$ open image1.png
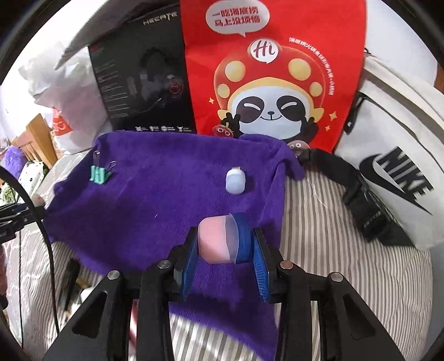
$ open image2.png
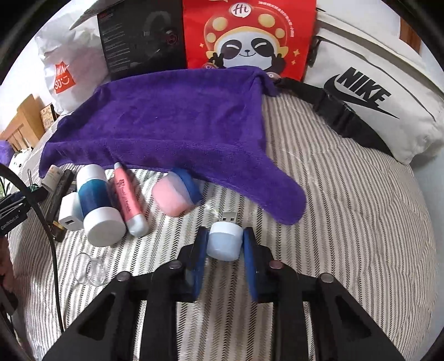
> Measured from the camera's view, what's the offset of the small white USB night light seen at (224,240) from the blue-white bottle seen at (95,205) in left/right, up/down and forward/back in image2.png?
10.0 centimeters to the right; 2.0 centimeters down; 0.3 centimeters forward
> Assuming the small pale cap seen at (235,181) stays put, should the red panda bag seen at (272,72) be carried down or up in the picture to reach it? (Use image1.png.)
Down
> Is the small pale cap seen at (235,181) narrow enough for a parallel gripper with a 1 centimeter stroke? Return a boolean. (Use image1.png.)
False
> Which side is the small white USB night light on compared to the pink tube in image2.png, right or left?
Right
